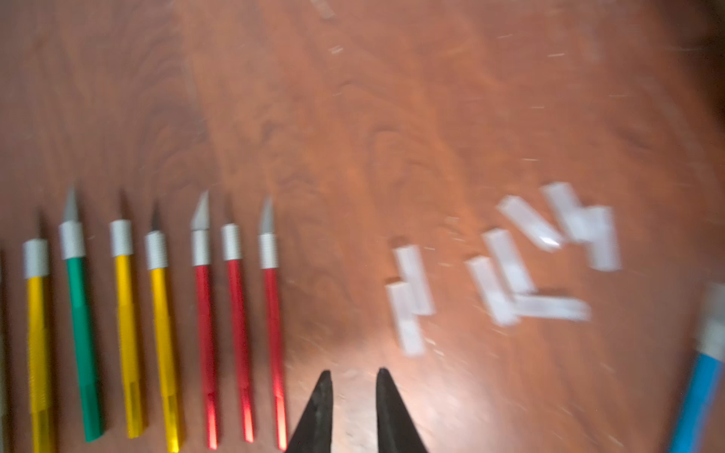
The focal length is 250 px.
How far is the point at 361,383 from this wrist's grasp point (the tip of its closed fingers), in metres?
0.072

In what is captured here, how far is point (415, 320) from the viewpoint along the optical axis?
16.6 cm

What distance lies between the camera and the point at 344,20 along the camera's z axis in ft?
0.645

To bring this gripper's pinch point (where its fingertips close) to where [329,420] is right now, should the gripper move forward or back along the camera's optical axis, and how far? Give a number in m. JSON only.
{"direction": "back", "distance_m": 0.026}

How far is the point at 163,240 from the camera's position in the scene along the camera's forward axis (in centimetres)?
16.2

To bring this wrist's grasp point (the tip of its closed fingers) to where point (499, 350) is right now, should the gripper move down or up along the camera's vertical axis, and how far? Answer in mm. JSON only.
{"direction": "down", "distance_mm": 21}

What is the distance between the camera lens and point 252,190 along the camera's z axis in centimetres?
17.1

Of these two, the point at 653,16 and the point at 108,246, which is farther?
the point at 653,16

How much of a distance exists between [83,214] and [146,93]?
0.086m

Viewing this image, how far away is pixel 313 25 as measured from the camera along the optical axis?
0.194 meters

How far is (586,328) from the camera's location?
0.173 metres

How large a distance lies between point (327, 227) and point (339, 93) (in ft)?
0.307

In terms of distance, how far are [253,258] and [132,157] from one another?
0.103 metres

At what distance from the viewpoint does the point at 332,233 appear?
6.73 inches

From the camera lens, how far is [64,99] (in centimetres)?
17.3

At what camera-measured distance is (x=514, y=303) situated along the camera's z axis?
0.562 ft

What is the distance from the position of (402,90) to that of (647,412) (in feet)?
0.867

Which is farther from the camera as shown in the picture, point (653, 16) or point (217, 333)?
point (653, 16)

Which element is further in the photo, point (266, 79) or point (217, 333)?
point (266, 79)

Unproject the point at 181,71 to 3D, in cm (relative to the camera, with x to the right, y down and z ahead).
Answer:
(-12.5, -10.8, 18.1)

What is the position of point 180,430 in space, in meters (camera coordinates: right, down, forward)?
(-0.102, 0.107, 0.148)

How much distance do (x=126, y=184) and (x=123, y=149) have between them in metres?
0.023

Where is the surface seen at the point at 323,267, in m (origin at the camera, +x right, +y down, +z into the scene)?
(-0.022, 0.021, 0.167)

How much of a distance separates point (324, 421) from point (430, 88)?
8.06 inches

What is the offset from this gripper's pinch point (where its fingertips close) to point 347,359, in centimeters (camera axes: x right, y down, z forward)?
(-0.6, 2.3, 6.4)
